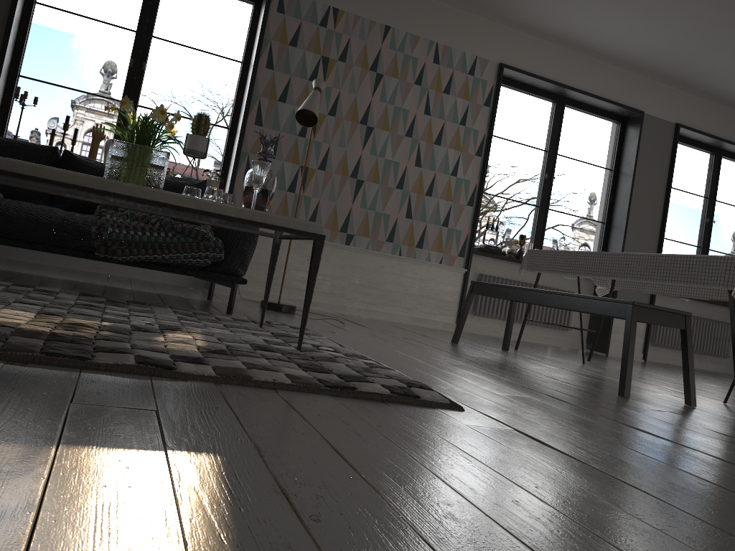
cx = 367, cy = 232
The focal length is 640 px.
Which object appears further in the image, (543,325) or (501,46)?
(543,325)

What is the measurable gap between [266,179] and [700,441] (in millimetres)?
1963

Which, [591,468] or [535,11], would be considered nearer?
[591,468]

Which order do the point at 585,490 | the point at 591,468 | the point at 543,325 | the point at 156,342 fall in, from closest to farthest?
1. the point at 585,490
2. the point at 591,468
3. the point at 156,342
4. the point at 543,325

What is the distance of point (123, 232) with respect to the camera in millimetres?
3304

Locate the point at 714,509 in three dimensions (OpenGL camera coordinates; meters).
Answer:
(0.69, -0.55, -1.25)

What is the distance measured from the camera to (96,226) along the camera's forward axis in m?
3.31

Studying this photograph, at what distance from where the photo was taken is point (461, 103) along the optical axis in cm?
601

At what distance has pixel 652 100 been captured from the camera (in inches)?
270

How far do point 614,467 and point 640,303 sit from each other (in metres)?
1.80

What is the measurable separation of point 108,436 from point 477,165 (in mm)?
5333

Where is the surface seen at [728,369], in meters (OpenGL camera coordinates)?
(4.33, -1.64, -7.62)

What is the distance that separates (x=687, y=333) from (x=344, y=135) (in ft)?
10.8

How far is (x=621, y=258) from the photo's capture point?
399cm

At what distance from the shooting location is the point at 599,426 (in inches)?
79.9

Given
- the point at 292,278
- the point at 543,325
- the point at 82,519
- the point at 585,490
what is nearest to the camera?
the point at 82,519

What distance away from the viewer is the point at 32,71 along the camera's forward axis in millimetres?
32288

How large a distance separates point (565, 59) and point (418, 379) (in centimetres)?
505

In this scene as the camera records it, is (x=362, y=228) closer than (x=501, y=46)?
Yes

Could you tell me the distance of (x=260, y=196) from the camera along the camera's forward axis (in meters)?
2.85

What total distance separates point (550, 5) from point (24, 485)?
18.8 feet

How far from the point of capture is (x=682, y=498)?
51.0 inches

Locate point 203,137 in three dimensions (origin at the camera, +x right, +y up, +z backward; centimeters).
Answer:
(-131, 76, -509)
